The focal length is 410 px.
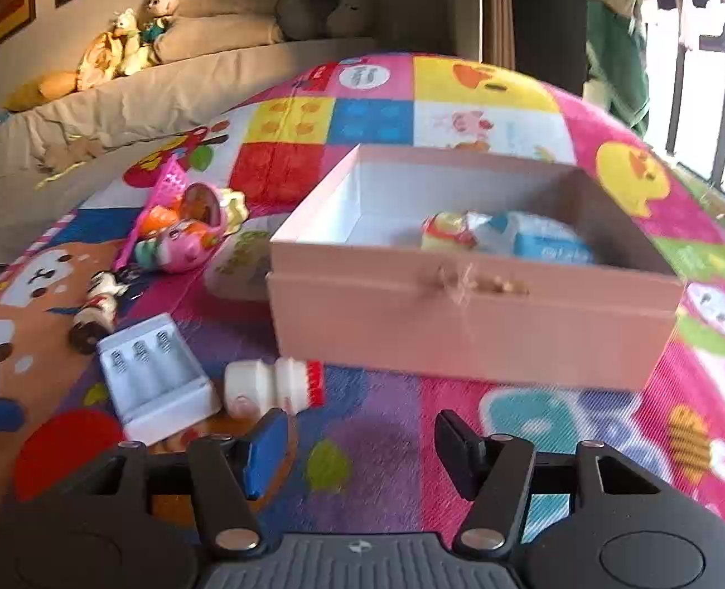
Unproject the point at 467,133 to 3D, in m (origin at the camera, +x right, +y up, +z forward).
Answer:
(0.124, 0.191, 0.457)

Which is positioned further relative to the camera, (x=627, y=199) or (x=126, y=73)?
(x=126, y=73)

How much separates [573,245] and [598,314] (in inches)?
2.81

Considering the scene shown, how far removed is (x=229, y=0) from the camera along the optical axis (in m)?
1.111

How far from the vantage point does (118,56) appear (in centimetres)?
125.2

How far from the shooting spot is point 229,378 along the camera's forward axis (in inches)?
6.84

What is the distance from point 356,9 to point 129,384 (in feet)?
4.307

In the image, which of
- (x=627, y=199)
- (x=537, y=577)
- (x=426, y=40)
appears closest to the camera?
(x=537, y=577)

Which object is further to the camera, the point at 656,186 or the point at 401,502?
the point at 656,186

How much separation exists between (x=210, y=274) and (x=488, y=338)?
20.8 cm

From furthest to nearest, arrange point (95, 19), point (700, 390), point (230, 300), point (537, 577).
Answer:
point (95, 19) > point (230, 300) > point (700, 390) > point (537, 577)

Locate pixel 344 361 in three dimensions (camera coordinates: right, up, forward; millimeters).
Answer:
(-9, -33, 207)

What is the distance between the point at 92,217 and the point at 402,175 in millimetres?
353

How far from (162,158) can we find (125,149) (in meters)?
0.940

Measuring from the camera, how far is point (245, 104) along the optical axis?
0.519 m

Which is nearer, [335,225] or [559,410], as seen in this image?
[559,410]

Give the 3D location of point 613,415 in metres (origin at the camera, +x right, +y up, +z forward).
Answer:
(0.125, -0.058, 0.173)

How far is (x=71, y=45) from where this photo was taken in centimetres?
128.1

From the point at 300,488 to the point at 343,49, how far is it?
1.255 metres

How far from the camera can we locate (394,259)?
6.74 inches

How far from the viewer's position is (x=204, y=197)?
0.316 metres

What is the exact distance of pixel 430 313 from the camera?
7.12 inches

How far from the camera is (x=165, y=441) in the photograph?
170 millimetres
